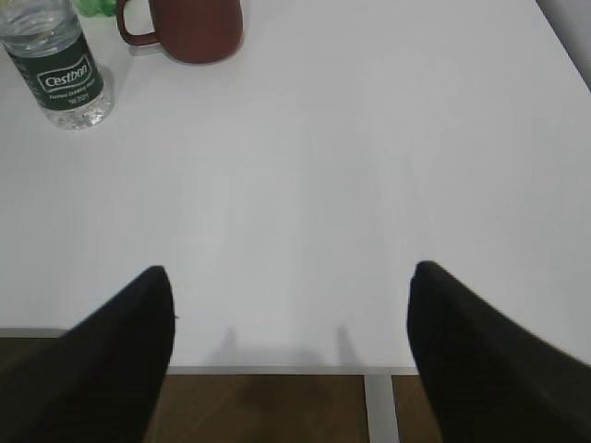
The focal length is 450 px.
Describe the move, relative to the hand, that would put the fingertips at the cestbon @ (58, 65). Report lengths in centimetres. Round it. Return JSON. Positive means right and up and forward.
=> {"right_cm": -18, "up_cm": 3, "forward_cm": 27}
